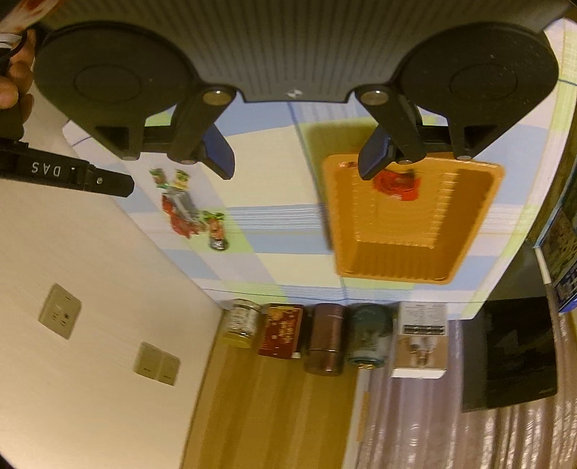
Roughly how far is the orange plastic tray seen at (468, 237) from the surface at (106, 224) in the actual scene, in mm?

700 mm.

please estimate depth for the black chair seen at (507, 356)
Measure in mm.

598 mm.

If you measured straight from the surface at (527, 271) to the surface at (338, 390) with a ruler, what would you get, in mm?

810 mm.

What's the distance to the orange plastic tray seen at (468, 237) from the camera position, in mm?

324 mm.

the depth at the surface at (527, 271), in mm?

731 mm.

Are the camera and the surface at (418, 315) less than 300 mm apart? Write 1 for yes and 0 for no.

0

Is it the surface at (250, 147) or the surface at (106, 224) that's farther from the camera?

The surface at (106, 224).

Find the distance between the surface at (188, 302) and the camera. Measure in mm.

777 mm.

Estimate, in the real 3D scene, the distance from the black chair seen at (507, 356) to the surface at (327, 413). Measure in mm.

596 mm.

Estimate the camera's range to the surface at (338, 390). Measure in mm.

674 mm.

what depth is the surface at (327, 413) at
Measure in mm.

638 mm.

